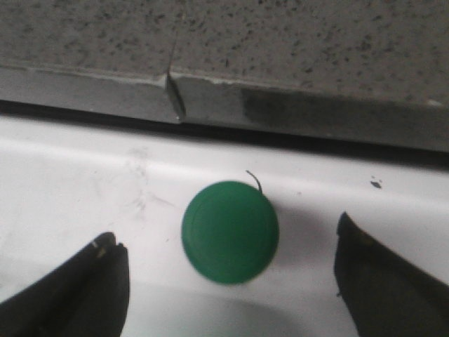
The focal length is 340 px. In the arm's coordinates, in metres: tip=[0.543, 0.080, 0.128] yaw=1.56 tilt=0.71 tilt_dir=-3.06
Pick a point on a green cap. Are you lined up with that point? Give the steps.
Green cap: at (230, 232)
Where the gripper would land if lowered straight down: (234, 258)
Error right in the image ~ -0.001 m
Error up in the image ~ 0.010 m
Image right, in the arm's axes = (cos(yaw), sin(yaw)) = (cos(1.56), sin(1.56)) = (0.011, 1.000)
Image up, in the arm's axes = (-sin(yaw), cos(yaw)) = (-1.000, 0.011)
Move = error right * image right + error up * image up = -0.001 * (0.011, 1.000) + 0.010 * (-1.000, 0.011) = (-0.010, -0.001) m
Target = tip + move = (0.543, 0.080) + (-0.010, -0.001) = (0.533, 0.079) m
Distance to move = sqrt((-0.010)**2 + (-0.001)**2) = 0.010 m
Lined up (within 0.02 m)? 0.010 < 0.02, so yes
